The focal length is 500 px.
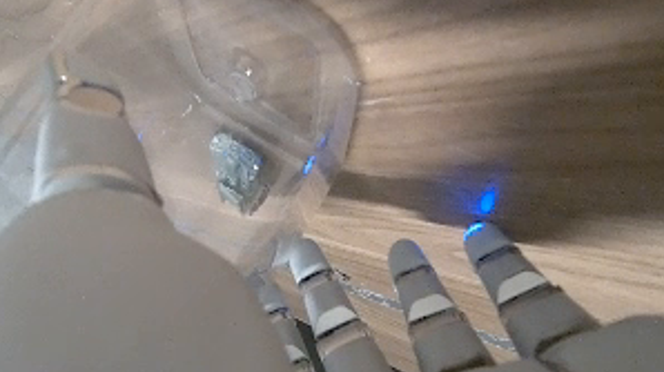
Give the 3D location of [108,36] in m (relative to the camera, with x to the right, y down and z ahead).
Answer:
(-0.070, -0.041, 0.154)

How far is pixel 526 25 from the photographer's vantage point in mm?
118

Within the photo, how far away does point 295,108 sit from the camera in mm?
163

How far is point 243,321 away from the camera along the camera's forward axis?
59mm

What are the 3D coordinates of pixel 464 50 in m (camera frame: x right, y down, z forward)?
(0.031, -0.029, 0.132)

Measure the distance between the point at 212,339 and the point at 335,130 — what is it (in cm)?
11.3

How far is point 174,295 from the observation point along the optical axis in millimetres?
57

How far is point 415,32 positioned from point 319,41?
1.10 inches

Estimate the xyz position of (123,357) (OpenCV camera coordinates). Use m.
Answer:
(-0.023, 0.017, 0.049)

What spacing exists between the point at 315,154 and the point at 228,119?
0.03 m

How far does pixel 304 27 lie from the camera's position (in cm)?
14.8

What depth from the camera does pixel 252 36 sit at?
0.15 m

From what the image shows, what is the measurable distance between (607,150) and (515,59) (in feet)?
0.10

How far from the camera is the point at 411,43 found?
0.458 ft

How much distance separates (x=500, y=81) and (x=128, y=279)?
4.16 inches

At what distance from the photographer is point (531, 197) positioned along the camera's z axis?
0.16m

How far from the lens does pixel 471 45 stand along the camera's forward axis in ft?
0.43
